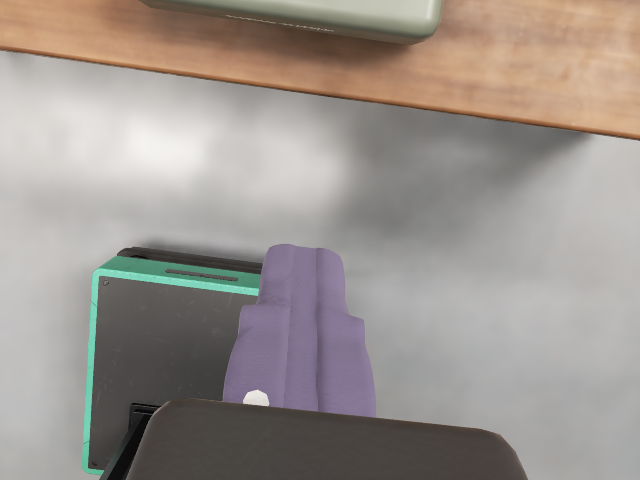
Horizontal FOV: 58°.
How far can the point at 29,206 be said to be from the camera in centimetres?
130.4

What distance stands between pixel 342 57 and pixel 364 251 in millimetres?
933

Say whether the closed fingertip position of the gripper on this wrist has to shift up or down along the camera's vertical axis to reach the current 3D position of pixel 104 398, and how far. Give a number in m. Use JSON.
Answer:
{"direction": "down", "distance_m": 0.301}

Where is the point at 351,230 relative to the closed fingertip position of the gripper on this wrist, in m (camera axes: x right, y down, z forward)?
(0.076, -0.031, 1.149)

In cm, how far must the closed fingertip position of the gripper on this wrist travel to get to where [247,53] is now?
28.4

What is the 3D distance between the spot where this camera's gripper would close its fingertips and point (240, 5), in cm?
24.1

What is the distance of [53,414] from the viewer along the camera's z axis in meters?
1.415

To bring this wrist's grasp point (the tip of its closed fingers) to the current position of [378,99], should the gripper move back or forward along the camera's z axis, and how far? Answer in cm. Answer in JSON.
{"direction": "forward", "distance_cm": 25.0}

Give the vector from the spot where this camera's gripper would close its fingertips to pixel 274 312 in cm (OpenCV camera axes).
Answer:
(-0.5, 0.6, -4.2)

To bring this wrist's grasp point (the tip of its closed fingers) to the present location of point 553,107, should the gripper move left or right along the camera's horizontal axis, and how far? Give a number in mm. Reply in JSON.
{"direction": "right", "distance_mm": 173}

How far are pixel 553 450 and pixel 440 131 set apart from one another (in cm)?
83.6

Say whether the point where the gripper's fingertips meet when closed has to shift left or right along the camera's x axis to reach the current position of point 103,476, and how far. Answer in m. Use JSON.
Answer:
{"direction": "left", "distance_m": 0.350}

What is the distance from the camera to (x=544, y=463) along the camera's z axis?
1447mm

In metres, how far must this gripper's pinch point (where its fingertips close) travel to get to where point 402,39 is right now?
0.252

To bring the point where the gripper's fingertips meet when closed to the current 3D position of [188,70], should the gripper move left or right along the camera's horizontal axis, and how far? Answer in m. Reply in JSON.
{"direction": "left", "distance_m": 0.088}

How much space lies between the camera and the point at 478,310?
1359 mm

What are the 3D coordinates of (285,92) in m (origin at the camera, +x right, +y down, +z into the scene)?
(-0.074, -0.317, 1.251)

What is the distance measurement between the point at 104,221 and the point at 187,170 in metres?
0.224

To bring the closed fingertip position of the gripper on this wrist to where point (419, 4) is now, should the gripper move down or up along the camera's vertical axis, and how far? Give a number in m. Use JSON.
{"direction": "up", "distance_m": 0.150}

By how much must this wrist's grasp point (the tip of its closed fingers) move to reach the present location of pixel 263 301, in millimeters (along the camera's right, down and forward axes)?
(-7, 4, -37)
